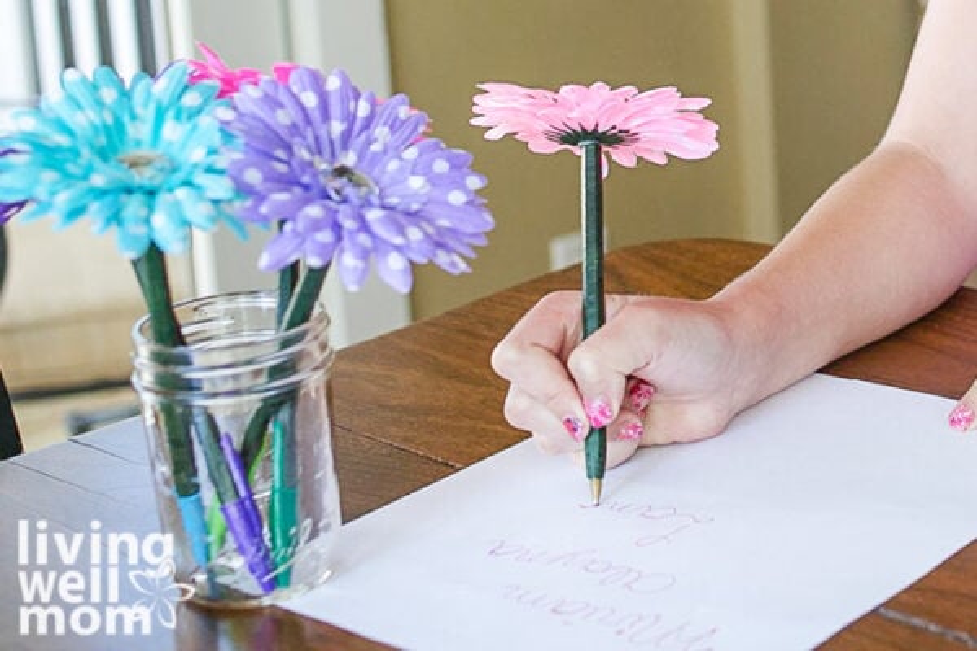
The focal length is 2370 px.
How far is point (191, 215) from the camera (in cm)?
80.6
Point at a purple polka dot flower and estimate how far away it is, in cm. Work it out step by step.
Pixel: (352, 181)
Opposite edges: (222, 113), (482, 243)
Size in pixels = sqrt((482 - 222)^2 + (243 - 113)^2) = 291 px
True size: about 10.3 cm
Distance from the camera = focal length * true size / size in pixels = 2370 * 10.3 / 291 = 83.9 cm
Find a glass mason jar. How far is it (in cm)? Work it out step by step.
Pixel: (240, 448)
Opposite edges: (223, 295), (259, 604)
Size in pixels = sqrt((259 - 223)^2 + (604 - 295)^2) = 311 px
True size: about 11.7 cm
Distance from the camera = focal length * true size / size in pixels = 2370 * 11.7 / 311 = 89.2 cm
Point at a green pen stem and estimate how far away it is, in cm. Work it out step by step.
Pixel: (593, 290)
Opposite edges: (590, 140), (596, 502)
Size in pixels = sqrt((596 - 590)^2 + (502 - 140)^2) = 362 px
True size: about 14.7 cm
Distance from the camera = focal length * true size / size in pixels = 2370 * 14.7 / 362 = 96.2 cm
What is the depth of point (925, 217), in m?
1.237
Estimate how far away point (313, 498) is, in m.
0.914
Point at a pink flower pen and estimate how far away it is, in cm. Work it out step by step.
Pixel: (598, 140)
Opposite edges: (598, 82), (598, 502)
Size in pixels = 502 - 82 = 420 px
True size: about 16.7 cm
Distance from the camera = focal length * true size / size in pixels = 2370 * 16.7 / 420 = 94.2 cm
